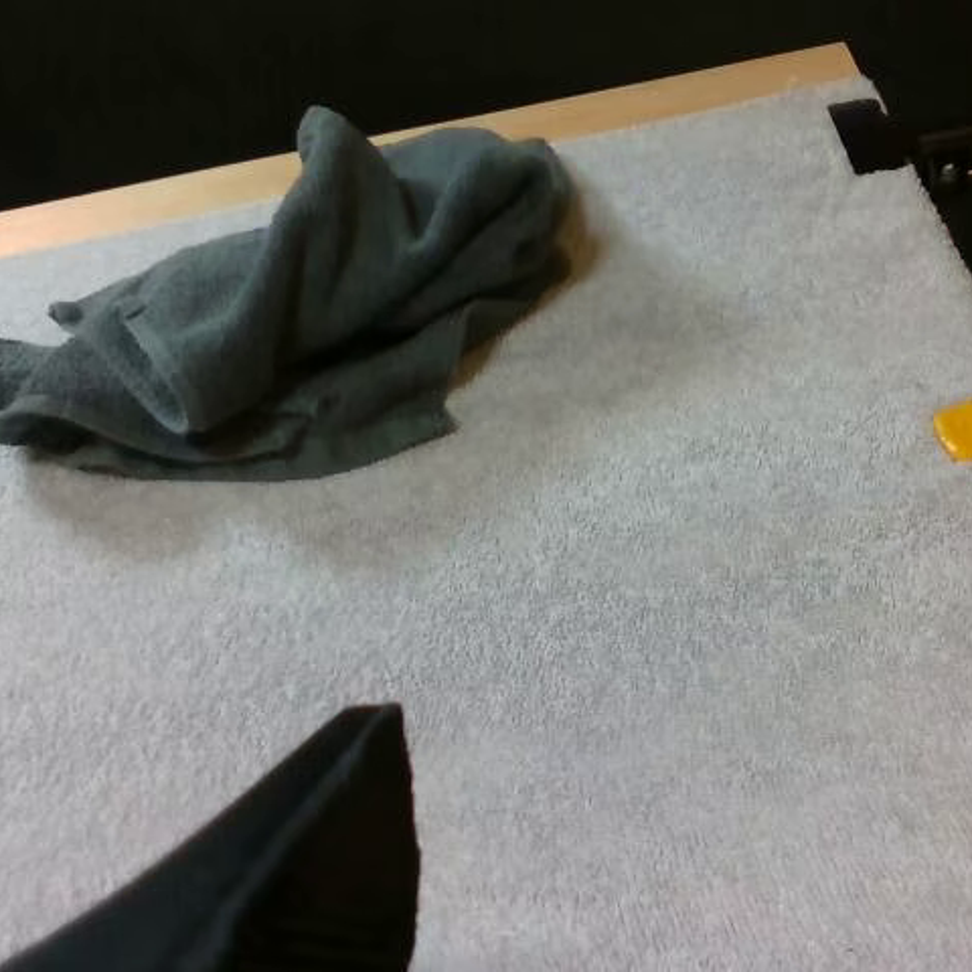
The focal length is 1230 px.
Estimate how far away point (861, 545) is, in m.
0.420
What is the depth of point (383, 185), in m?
0.471
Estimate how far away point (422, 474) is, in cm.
48.1
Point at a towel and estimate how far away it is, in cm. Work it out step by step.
Pixel: (288, 349)
Edge pixels: (229, 235), (389, 454)
Size in the image = sqrt((389 - 229)**2 + (454 - 235)**2) = 271 px
True size ~ 10.4 cm
Distance = focal length * true size / size in the image = 1230 * 10.4 / 271 = 47.2 cm
